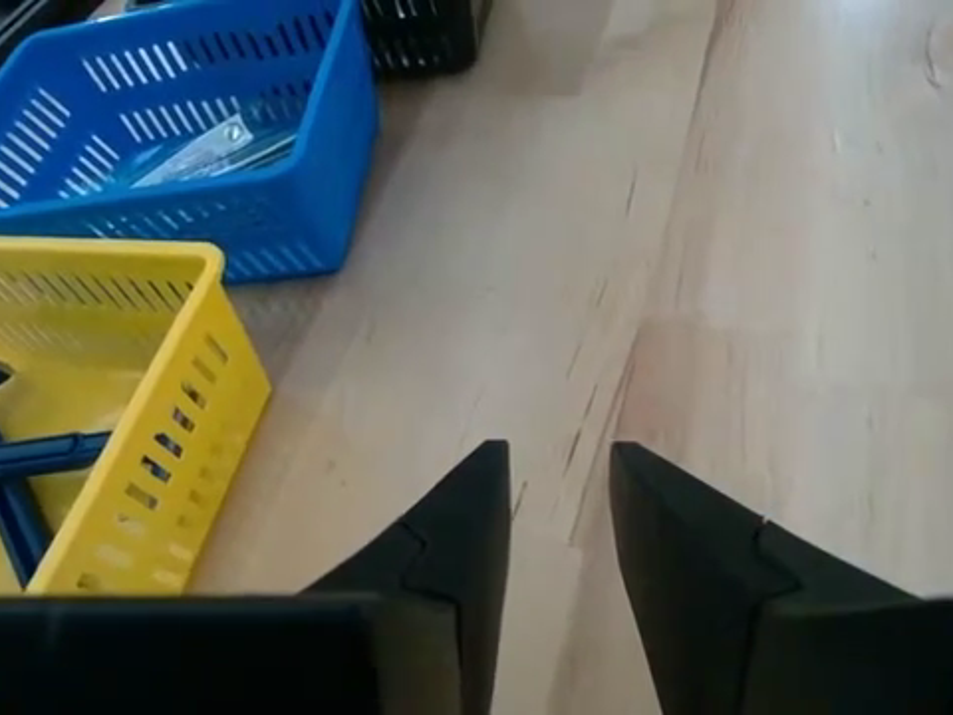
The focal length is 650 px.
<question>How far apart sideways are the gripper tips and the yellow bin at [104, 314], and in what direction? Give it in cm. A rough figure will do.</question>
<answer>left 14 centimetres</answer>
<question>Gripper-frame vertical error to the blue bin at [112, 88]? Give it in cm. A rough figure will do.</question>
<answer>up 7 centimetres</answer>
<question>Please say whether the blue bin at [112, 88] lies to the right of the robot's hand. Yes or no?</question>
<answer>no</answer>
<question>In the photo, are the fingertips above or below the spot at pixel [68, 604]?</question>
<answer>above</answer>
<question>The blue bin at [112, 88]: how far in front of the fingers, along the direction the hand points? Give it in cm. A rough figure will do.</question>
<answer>21 centimetres</answer>
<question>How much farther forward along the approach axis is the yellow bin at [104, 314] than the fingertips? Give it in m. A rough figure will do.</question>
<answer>0.10 metres</answer>
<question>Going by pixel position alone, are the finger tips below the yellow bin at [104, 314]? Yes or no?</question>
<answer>yes</answer>
